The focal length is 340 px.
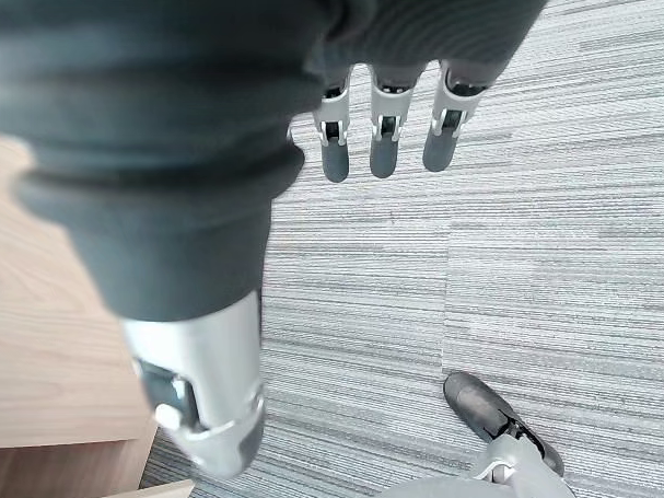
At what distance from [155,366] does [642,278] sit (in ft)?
2.15

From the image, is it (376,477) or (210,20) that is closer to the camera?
(210,20)

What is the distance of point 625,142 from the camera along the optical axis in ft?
1.91

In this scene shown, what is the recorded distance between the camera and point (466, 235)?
61.8 cm

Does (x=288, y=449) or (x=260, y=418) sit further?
(x=288, y=449)

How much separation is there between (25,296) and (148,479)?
44.2 cm

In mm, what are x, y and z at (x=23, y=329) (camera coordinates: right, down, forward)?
(-424, 111, 447)

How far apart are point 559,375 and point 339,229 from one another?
434mm

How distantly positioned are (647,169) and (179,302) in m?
0.72

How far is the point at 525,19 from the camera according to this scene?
0.257 feet

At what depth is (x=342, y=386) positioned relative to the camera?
597 millimetres

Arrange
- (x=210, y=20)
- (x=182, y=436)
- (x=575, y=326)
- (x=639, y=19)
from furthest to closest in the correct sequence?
(x=639, y=19) > (x=575, y=326) > (x=182, y=436) > (x=210, y=20)

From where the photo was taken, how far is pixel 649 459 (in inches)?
17.41

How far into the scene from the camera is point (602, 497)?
1.454 ft

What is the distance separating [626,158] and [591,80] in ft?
0.52

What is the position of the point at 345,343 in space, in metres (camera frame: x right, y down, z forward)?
(0.024, 0.172, 0.624)

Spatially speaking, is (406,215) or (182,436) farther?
(406,215)

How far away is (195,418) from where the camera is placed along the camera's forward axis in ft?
0.24

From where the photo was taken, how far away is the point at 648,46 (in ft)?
2.04

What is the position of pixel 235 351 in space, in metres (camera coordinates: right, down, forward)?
(-0.020, 0.021, 0.069)

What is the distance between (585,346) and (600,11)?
60.9cm

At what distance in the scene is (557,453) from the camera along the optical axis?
46.5cm

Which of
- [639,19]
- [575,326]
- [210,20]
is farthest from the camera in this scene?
[639,19]
